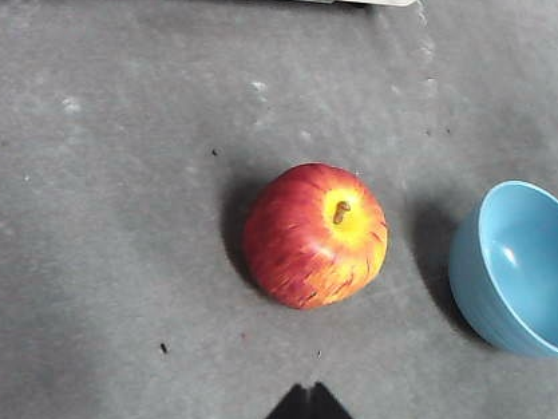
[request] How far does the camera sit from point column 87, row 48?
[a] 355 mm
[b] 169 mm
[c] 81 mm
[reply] [a]
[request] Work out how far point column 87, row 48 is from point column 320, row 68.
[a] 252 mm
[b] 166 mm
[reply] [b]
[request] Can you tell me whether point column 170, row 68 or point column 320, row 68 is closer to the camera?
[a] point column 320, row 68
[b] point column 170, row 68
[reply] [b]
